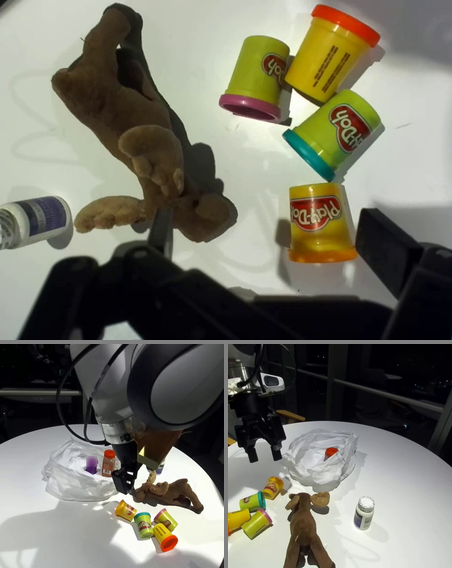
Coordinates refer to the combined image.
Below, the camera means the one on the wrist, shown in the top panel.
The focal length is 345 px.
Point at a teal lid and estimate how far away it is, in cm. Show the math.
Position in the image: (308, 155)
Opposite edges: (285, 131), (333, 179)
Apparent span = sqrt((333 - 285)^2 + (179 - 131)^2) = 68 px
Actual span ≈ 4.8 cm
Distance = focal length * actual span / apparent span = 345 * 4.8 / 68 = 24.4 cm
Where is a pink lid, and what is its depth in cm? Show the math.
Position in the image: (250, 106)
Opposite edges: (218, 100), (280, 114)
Apparent span = sqrt((280 - 218)^2 + (114 - 100)^2) = 64 px
Actual span ≈ 4.8 cm
Distance = focal length * actual span / apparent span = 345 * 4.8 / 64 = 25.9 cm
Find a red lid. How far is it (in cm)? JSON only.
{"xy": [346, 22], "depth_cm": 22.7}
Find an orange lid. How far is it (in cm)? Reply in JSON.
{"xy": [323, 255], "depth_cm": 24.2}
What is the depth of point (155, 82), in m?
0.337
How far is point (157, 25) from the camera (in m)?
0.332
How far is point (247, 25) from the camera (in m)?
0.299
